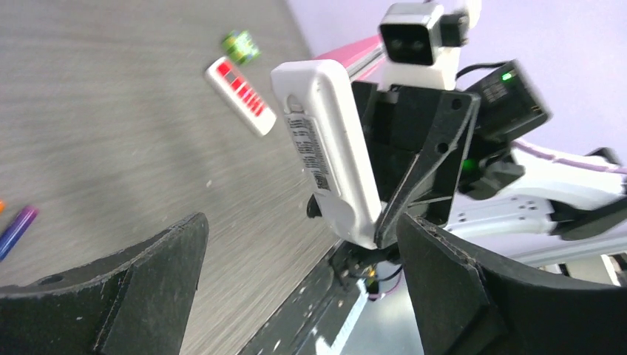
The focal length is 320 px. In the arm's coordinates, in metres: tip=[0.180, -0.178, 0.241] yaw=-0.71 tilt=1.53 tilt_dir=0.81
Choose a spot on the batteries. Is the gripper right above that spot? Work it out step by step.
Batteries: at (15, 225)
Where the gripper would land: (95, 302)
Gap right in the image ≈ -0.076 m
Gap up in the image ≈ 0.039 m
Image right, in the arm's axes = (cos(yaw), sin(yaw)) = (cos(-0.71), sin(-0.71)) = (0.758, -0.652)
Image up, in the arm's axes = (-sin(yaw), cos(yaw)) = (0.652, 0.758)
Move = gap right · image right + gap up · image up = -0.076 · (0.758, -0.652) + 0.039 · (0.652, 0.758) = (-0.032, 0.079) m
Goal = tip + move = (0.180, -0.178) + (-0.032, 0.079) = (0.148, -0.099) m
Length of the move = √((-0.032)² + 0.079²) = 0.085 m
Lined up (within 0.02 m)? 0.085 ≥ 0.02, so no
